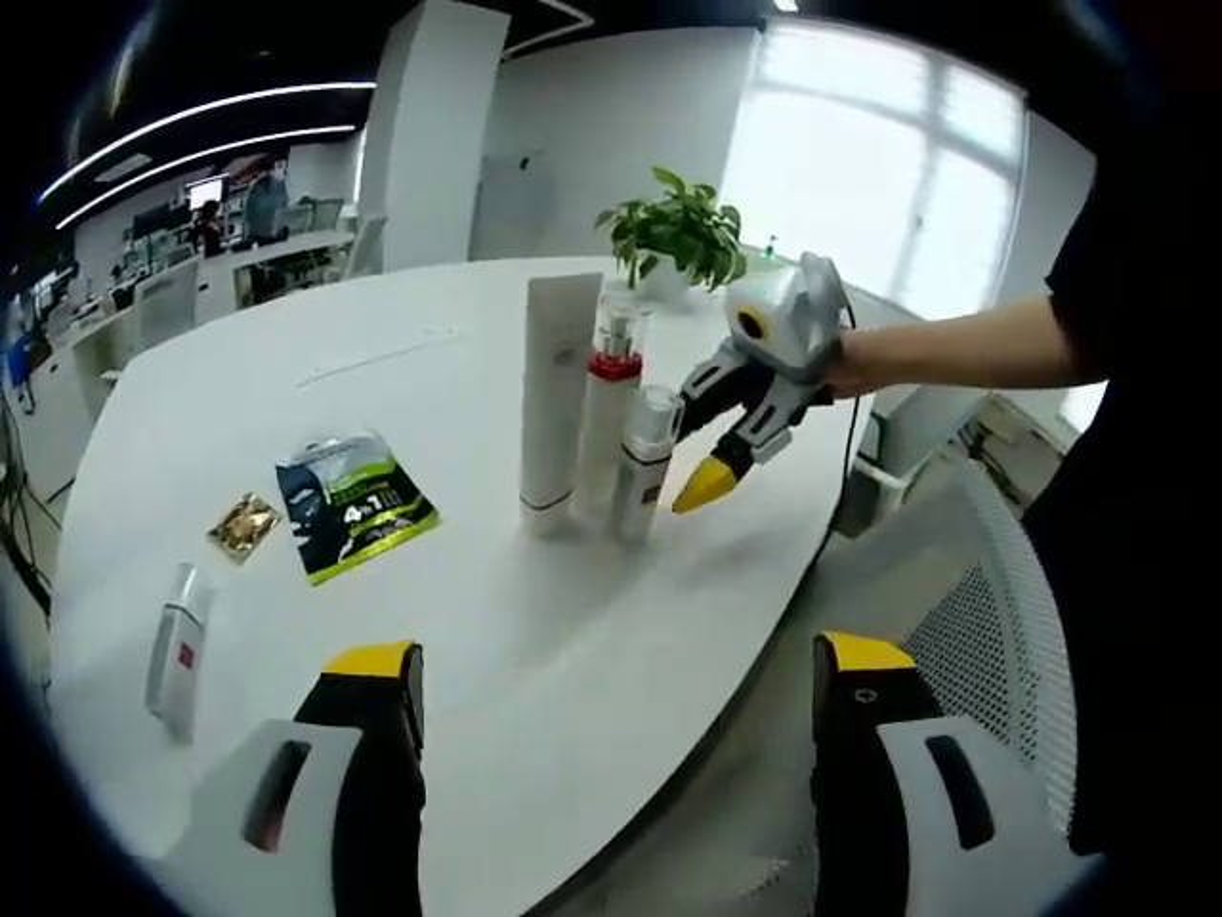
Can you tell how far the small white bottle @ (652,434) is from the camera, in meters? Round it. 0.25 meters
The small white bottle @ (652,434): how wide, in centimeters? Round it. 3 centimeters
